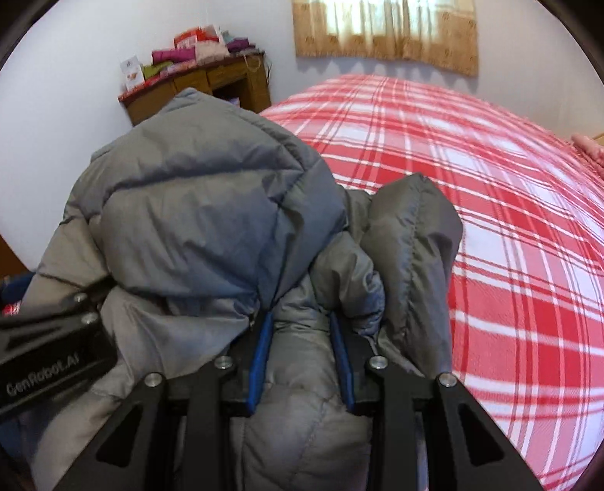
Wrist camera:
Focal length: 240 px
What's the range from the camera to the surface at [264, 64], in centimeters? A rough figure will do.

164

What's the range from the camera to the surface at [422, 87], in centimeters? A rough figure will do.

75

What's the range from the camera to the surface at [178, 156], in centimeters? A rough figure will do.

9

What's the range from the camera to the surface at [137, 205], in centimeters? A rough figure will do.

8

